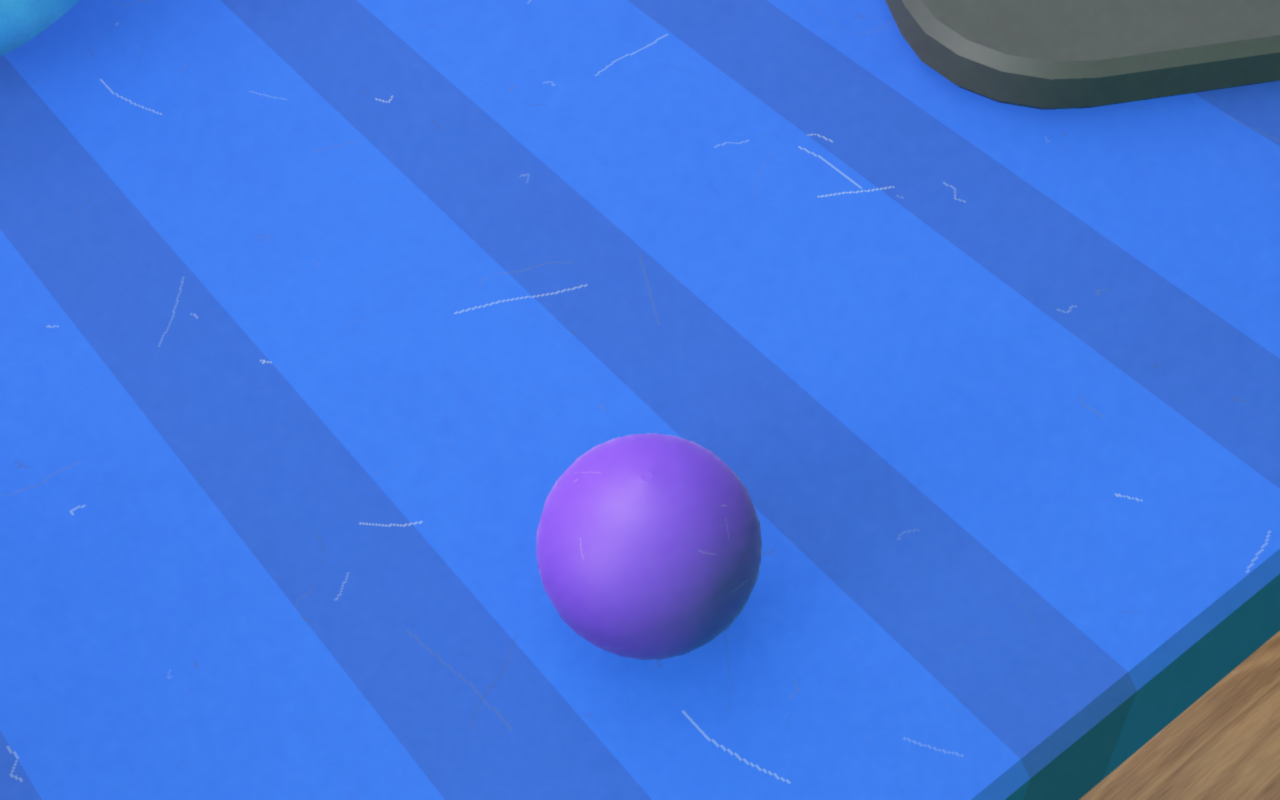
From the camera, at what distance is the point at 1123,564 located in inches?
8.57

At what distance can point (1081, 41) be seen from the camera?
27.4 cm

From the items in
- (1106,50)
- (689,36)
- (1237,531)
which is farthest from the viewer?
(689,36)

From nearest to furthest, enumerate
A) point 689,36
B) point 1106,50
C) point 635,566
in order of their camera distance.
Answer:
point 635,566 < point 1106,50 < point 689,36

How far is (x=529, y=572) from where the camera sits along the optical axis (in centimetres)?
21.9

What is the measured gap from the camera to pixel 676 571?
0.19 metres

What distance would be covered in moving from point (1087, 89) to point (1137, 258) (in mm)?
35

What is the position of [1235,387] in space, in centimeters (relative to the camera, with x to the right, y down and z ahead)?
(8.6, -0.2, 23.7)

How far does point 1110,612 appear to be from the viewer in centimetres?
21.3

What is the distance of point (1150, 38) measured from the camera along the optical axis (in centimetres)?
27.4

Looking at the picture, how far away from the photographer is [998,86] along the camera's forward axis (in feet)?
0.90

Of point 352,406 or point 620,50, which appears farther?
point 620,50

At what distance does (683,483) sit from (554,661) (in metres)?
0.03

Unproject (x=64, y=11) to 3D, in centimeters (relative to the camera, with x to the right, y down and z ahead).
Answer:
(-9.9, -6.7, 28.3)

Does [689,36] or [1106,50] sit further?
[689,36]

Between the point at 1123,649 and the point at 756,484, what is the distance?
5.3cm

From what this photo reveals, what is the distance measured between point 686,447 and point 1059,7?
126 mm

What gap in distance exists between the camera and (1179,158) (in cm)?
26.9

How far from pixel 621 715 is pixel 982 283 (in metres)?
0.09

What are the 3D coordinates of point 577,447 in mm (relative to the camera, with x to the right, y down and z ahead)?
(-9, 7, 233)

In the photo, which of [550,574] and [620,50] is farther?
[620,50]

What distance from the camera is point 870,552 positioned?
22.0 centimetres
